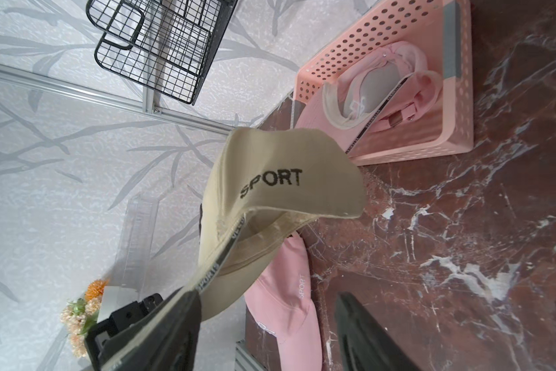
If the robot picked up the pink perforated basket seen at (422, 14), it would carry it to the pink cap seen at (280, 305) by moving it to the left in the frame.
the on-screen vertical direction for getting the pink cap seen at (280, 305) to the pink perforated basket seen at (422, 14) is up
